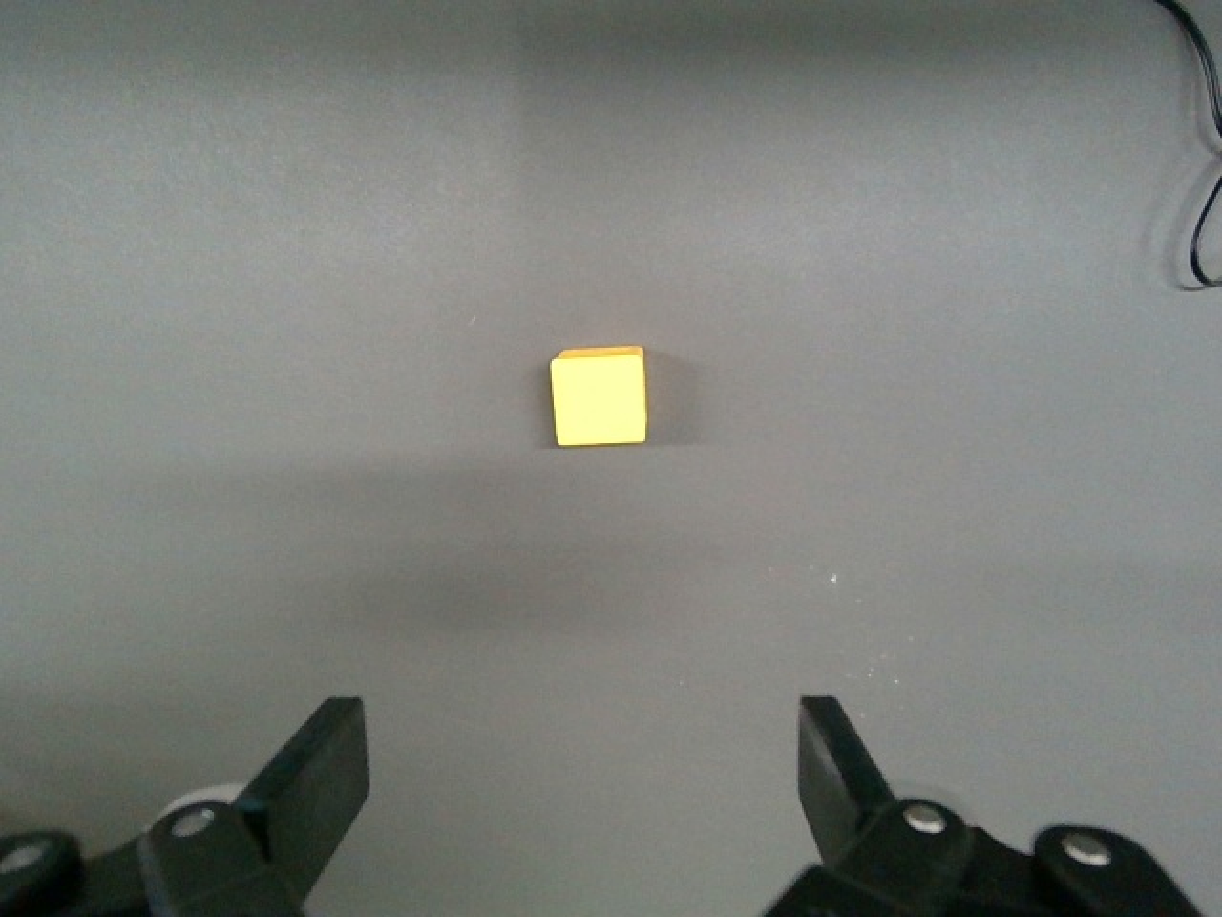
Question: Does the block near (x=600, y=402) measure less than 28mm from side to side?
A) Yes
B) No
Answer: B)

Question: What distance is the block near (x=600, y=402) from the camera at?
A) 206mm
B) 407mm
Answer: B)

